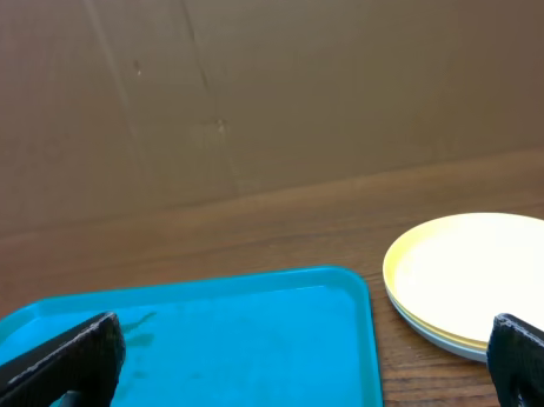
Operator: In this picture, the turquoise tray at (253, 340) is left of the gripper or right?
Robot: Left
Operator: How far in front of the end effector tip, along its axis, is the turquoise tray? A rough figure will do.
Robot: 19 centimetres
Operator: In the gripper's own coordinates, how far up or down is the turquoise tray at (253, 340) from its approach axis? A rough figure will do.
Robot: 19 centimetres down
